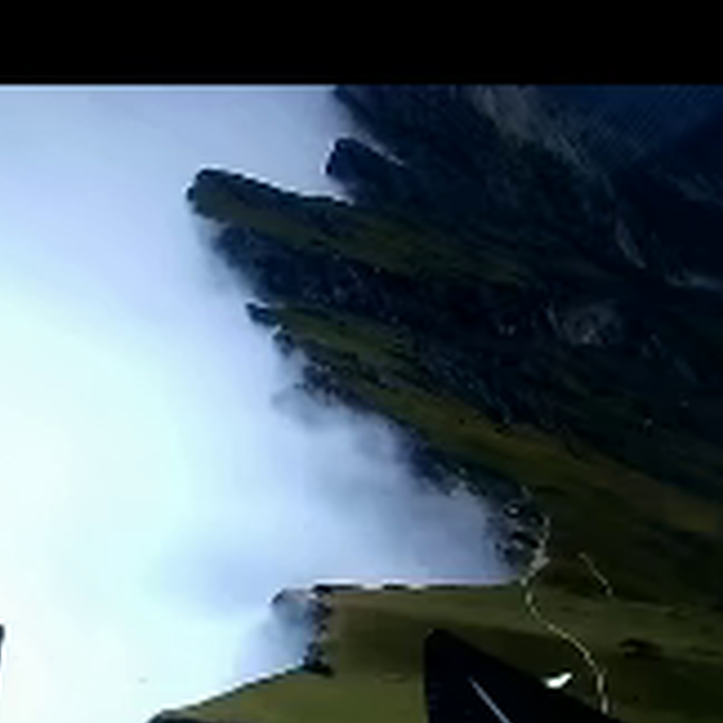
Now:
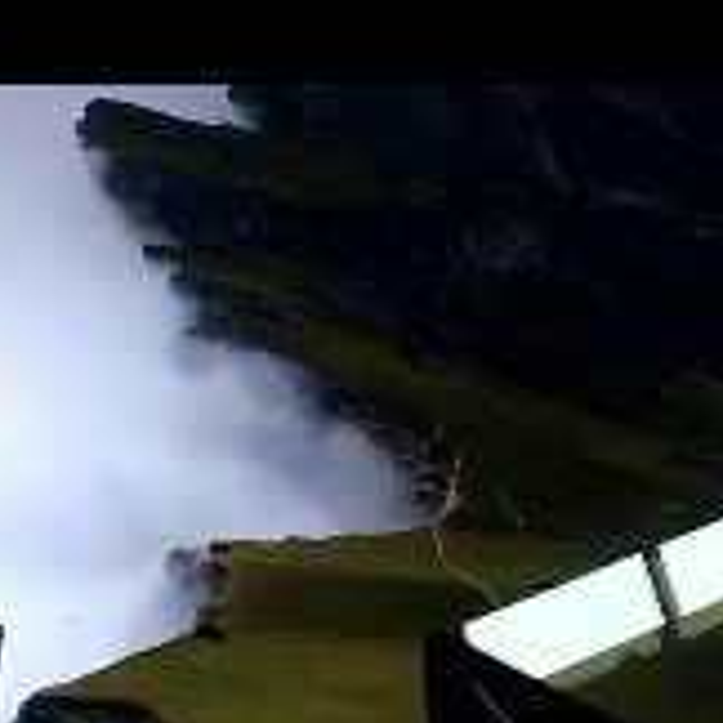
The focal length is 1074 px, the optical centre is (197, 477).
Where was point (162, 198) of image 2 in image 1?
[266, 263]
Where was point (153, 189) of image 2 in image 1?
[257, 255]
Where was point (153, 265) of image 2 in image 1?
[257, 325]
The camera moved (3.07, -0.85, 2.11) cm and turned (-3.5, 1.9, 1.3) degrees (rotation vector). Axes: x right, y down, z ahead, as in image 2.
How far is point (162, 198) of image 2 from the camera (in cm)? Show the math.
Match in image 1: (266, 263)
Lens distortion: small
With the camera's turn undone = (266, 263) rotated by (3.5, -1.9, -1.3) degrees = (225, 193)
Parallax in x = 225 − 162 = 63 px
Pixels from centre = 225 − 197 = 28 px
Depth = (focal length × move right − pixels from centre × move ahead) / parallax = (1074 × 3.07 − 28 × 2.11) / 63 = (3297.18 − 59.08) / 63 = 3238.1 / 63 = 51.4 cm
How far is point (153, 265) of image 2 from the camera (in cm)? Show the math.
Match in image 1: (257, 325)
Lens distortion: small
With the camera's turn undone = (257, 325) rotated by (3.5, -1.9, -1.3) degrees = (218, 257)
Parallax in x = 218 − 153 = 65 px
Pixels from centre = 218 − 197 = 21 px
Depth = (focal length × move right − pixels from centre × move ahead) / parallax = (1074 × 3.07 − 21 × 2.11) / 65 = (3297.18 − 44.31) / 65 = 3252.87 / 65 = 50.0 cm
